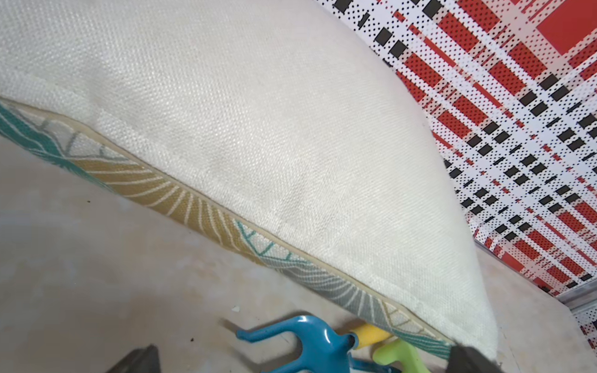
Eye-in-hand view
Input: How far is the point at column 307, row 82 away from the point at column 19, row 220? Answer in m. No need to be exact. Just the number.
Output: 0.21
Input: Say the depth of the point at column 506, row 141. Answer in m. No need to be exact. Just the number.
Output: 0.57
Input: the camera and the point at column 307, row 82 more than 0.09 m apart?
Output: yes
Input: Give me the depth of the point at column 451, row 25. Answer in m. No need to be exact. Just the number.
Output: 0.46
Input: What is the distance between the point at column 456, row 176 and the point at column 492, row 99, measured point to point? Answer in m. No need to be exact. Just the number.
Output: 0.16
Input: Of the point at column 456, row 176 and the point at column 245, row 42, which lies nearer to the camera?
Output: point at column 245, row 42
